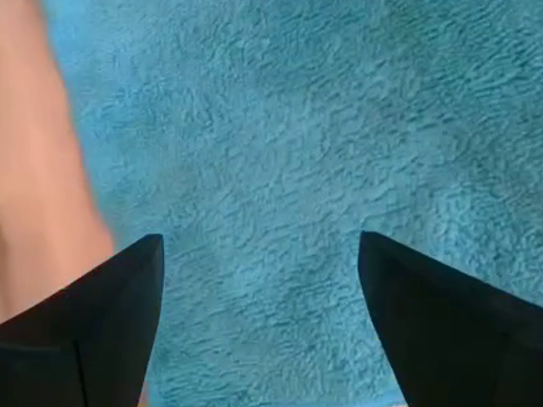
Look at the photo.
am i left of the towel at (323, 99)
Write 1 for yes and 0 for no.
1
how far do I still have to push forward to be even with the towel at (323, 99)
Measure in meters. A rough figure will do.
0.06
